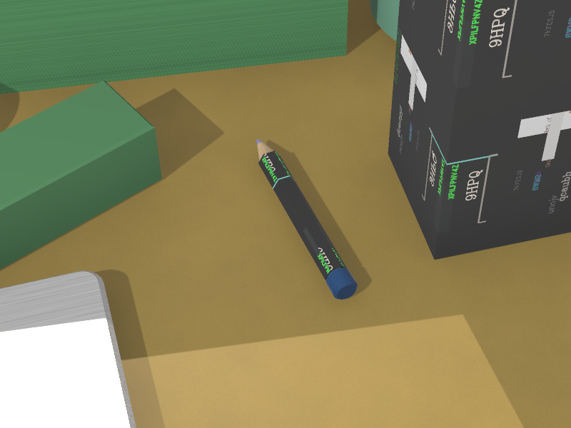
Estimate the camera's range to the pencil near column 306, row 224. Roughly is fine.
The pencil near column 306, row 224 sits about 0.46 m away.
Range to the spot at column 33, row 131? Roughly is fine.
Estimated at 0.46 m.
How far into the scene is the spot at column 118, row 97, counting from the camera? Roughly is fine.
Roughly 0.47 m.
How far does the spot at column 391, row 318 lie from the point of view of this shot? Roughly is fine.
Somewhere near 0.44 m.
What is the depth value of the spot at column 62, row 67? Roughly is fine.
Roughly 0.52 m.
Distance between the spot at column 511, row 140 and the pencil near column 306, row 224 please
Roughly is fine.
It's about 0.09 m.
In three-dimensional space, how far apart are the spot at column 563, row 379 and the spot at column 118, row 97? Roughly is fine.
Somewhere around 0.21 m.
